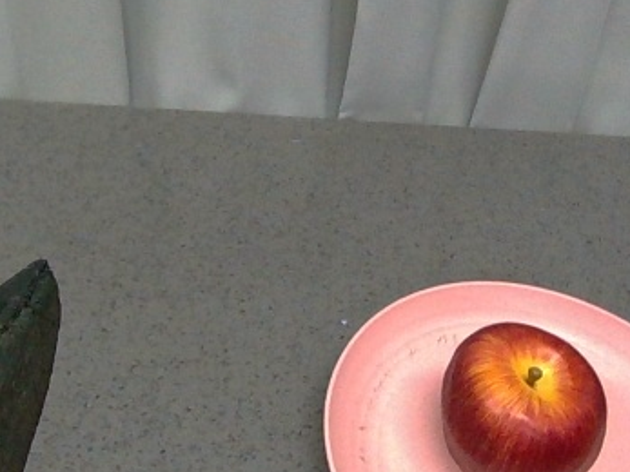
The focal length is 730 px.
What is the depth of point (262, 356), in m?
0.45
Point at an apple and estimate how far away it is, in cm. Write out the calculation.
Position in the image: (523, 409)
Edges: (442, 412), (607, 412)
Size in pixels = 607 - 442 = 165 px
Real size ≈ 7.8 cm
Depth = focal length * real size / size in pixels = 730 * 7.8 / 165 = 34.5 cm
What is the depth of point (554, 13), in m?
0.62
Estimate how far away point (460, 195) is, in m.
0.60
